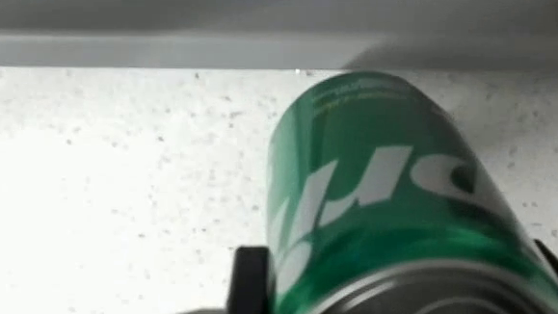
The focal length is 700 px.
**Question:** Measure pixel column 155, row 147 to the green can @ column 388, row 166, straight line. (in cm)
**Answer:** About 12.1cm.

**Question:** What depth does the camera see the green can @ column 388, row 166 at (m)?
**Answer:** About 0.152m.

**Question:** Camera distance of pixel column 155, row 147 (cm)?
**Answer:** About 25.2cm.

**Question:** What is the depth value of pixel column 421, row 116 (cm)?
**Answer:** About 17.9cm.

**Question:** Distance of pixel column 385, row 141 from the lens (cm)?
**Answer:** About 16.2cm.

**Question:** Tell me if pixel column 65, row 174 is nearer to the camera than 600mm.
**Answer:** Yes.

